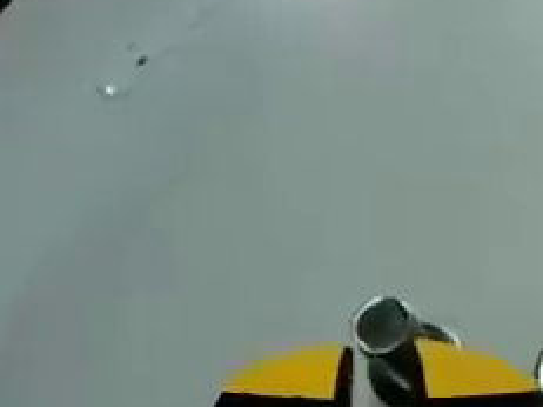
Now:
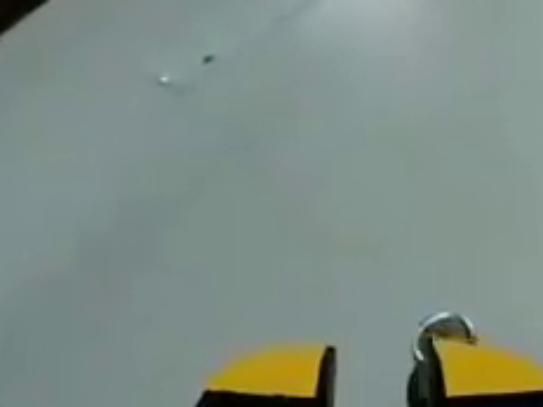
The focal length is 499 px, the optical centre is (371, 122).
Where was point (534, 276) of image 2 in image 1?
[475, 237]
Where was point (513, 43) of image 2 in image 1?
[437, 5]
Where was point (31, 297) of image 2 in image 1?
[6, 323]
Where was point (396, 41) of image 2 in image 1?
[321, 17]
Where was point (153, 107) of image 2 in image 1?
[96, 116]
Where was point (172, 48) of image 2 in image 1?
[108, 54]
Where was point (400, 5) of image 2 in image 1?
out of view
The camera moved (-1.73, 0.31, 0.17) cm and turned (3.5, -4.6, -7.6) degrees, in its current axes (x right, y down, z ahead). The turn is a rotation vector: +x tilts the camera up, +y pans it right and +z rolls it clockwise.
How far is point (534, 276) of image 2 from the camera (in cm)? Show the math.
Match in image 1: (475, 237)
Lens distortion: too large to triangulate
Depth by eye ≈ 20.5 cm
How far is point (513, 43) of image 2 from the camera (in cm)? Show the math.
Match in image 1: (437, 5)
Lens distortion: too large to triangulate
Depth by eye ≈ 33.0 cm
